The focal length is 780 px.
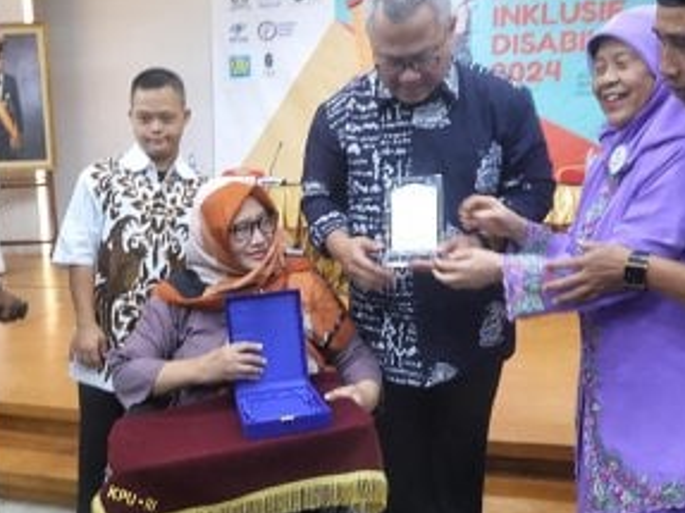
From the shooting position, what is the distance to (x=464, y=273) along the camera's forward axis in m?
1.60

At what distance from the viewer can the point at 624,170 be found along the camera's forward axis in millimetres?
1631

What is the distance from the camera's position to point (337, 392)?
159 centimetres

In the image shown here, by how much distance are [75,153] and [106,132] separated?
314mm

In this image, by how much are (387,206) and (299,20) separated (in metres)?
3.81

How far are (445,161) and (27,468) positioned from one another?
5.91 feet

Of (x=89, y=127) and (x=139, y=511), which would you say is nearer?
(x=139, y=511)

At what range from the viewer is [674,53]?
4.55ft

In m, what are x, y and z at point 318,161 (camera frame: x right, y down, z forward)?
(-0.06, -0.23, 1.95)

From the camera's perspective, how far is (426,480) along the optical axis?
6.80 feet

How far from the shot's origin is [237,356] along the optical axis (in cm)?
151

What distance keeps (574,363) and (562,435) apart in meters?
0.93

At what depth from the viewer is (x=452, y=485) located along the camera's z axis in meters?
2.05

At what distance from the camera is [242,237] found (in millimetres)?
1636

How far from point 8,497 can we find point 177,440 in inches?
61.5

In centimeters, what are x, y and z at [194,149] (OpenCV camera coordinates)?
(-110, -78, 570)

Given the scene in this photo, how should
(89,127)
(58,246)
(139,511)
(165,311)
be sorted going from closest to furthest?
(139,511), (165,311), (58,246), (89,127)

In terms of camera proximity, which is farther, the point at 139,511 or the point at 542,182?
the point at 542,182

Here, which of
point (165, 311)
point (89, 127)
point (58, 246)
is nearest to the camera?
point (165, 311)

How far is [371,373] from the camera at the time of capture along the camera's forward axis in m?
1.71

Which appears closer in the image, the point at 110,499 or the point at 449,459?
the point at 110,499

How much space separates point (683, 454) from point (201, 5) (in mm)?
4818

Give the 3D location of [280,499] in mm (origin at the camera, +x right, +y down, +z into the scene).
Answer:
(-117, 454, 1424)
